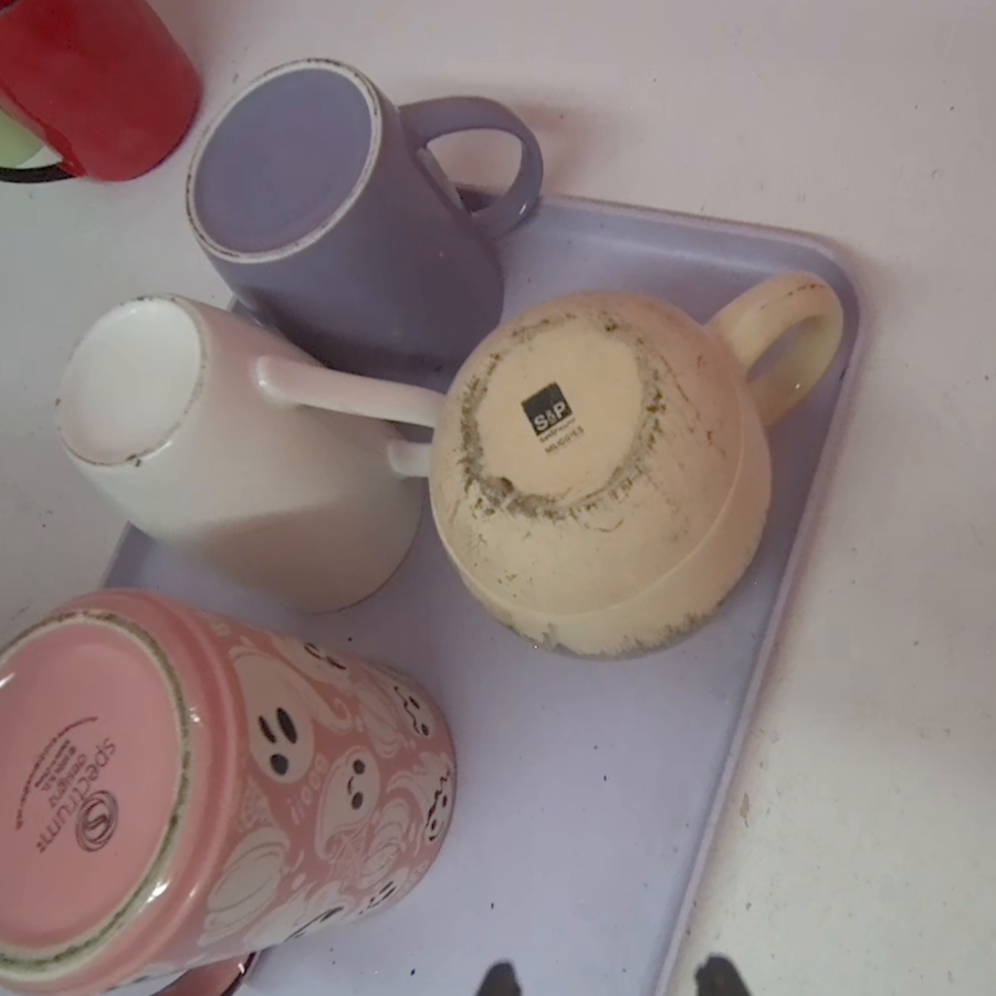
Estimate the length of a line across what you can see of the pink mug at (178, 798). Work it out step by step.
Physical size ≈ 9.4 cm
Opposite edges: (59, 608), (271, 945)
Size in the image = √((271 - 59)² + (945 - 608)²) = 398 px
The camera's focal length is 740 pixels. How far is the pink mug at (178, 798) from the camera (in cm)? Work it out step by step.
Distance from the camera = focal length · physical size / size in the image = 740 · 9.4 / 398 = 17.5 cm
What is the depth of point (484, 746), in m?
0.265
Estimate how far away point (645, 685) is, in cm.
25.5
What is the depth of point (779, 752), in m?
0.241
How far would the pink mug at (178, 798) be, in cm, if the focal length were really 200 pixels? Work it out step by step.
Distance from the camera = focal length · physical size / size in the image = 200 · 9.4 / 398 = 4.7 cm
